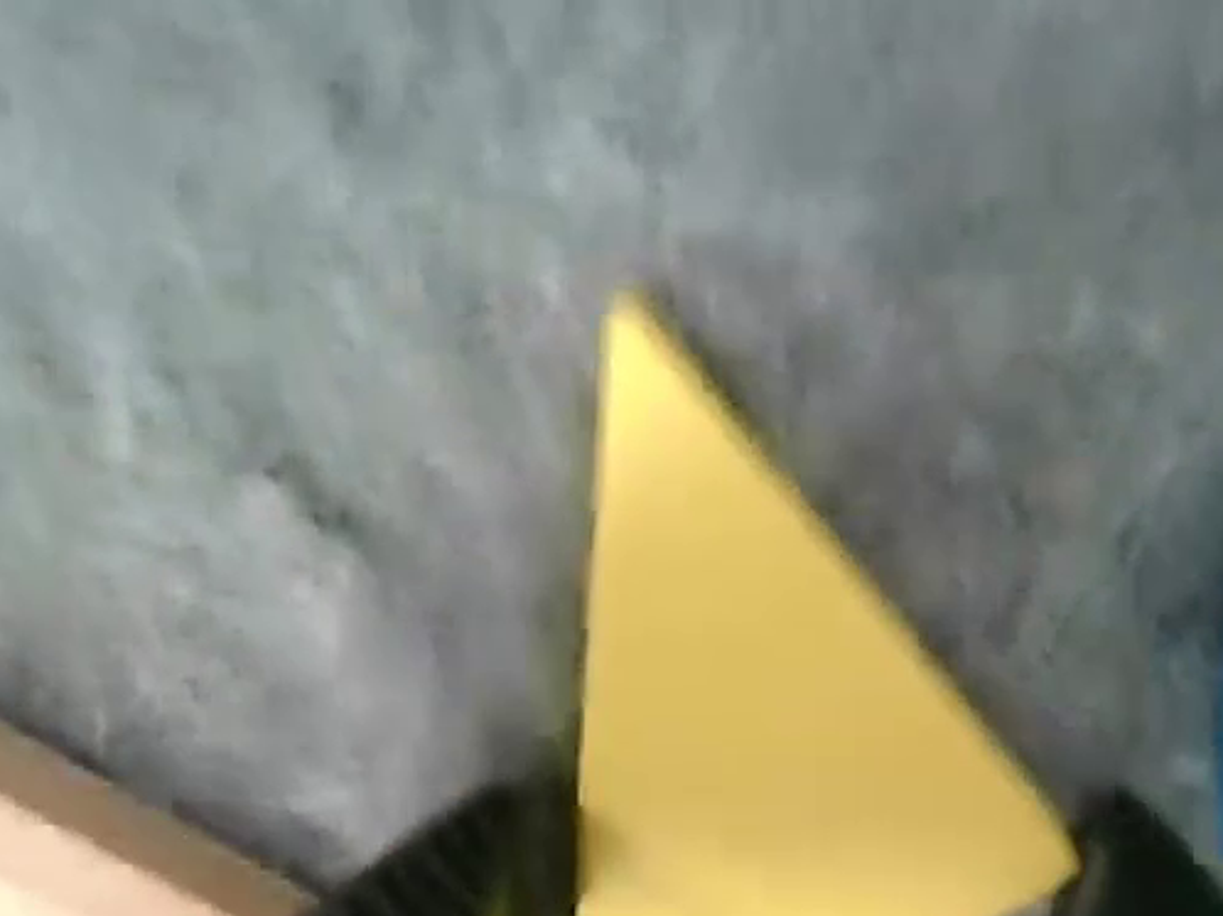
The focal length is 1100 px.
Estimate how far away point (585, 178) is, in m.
0.09
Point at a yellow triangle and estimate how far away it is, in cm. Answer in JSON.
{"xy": [809, 821], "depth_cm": 10.9}
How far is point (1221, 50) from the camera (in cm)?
8.7
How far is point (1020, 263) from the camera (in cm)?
9.3
